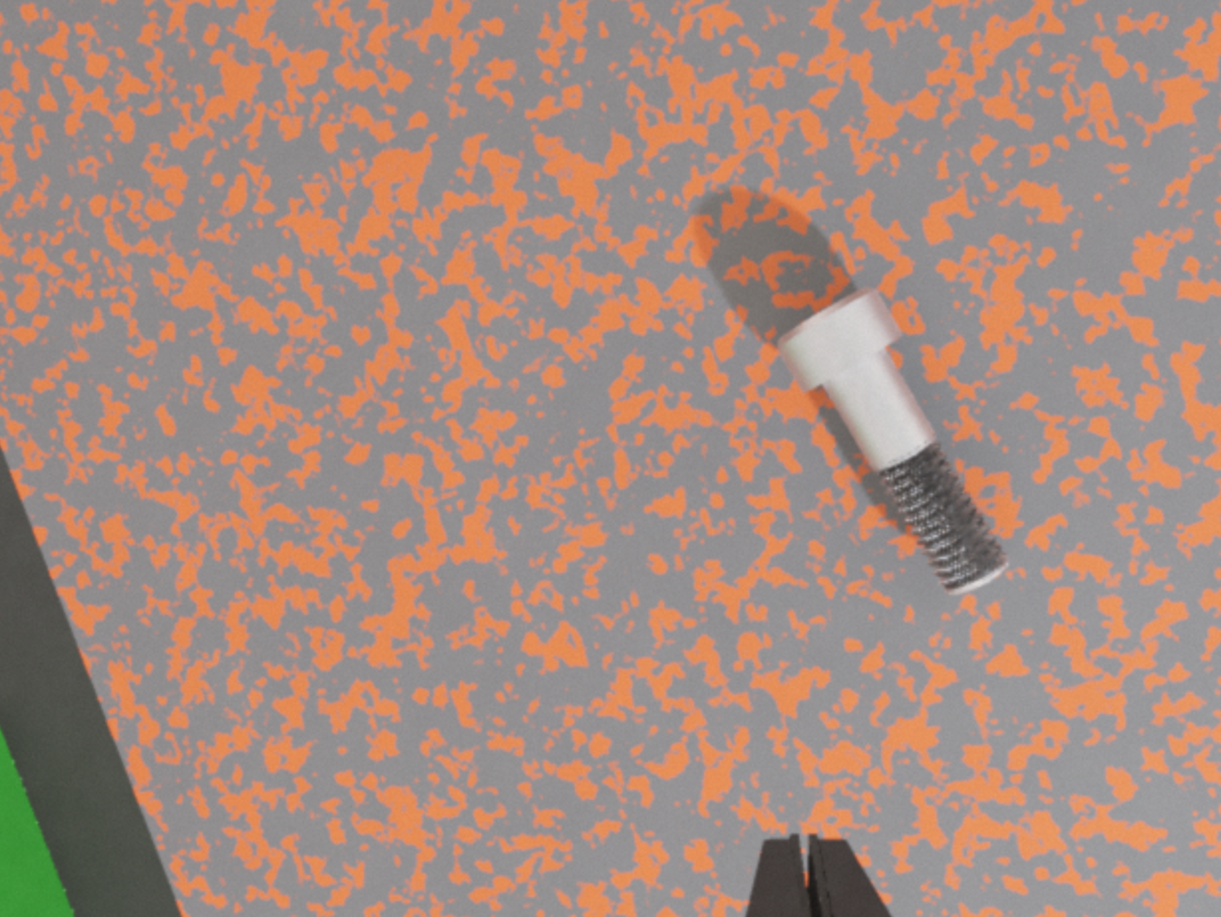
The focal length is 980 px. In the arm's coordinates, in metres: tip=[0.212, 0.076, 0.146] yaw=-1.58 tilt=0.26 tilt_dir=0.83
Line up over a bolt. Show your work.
Bolt: pixel (893, 434)
Where the gripper would land: (854, 548)
Offset right in the picture ≈ 0.009 m
Offset up in the picture ≈ 0.030 m
Picture right, in the arm's axes = (cos(yaw), sin(yaw)) = (cos(-1.58), sin(-1.58)) = (-0.009, -1.000)
Picture up, in the arm's axes = (-sin(yaw), cos(yaw)) = (1.000, -0.009)
Move = offset right × picture right + offset up × picture up = 0.009 × (-0.009, -1.000) + 0.030 × (1.000, -0.009) = (0.030, -0.009) m
Target = tip + move = (0.212, 0.076) + (0.030, -0.009) = (0.242, 0.067) m
Length of the move = √(0.030² + (-0.009)²) = 0.031 m
Lined up already (within 0.02 m)? 0.031 ≥ 0.02, so no
